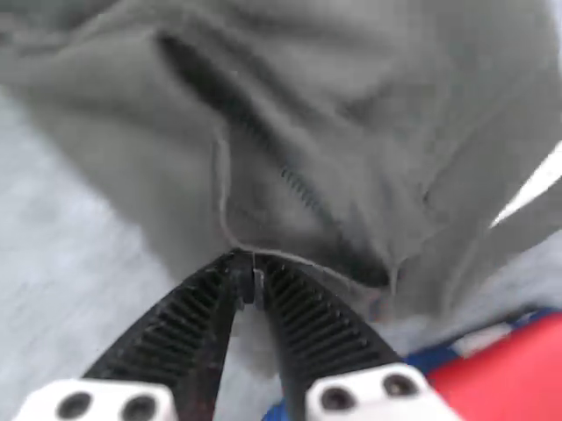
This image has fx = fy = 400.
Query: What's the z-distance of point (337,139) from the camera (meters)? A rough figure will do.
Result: 0.13
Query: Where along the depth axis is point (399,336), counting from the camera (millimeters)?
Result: 175
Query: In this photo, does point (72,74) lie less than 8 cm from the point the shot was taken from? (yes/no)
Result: no
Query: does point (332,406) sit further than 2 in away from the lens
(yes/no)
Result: yes
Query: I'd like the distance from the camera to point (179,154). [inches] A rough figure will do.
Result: 5
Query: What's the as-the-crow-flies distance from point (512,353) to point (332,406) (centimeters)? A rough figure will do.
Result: 11
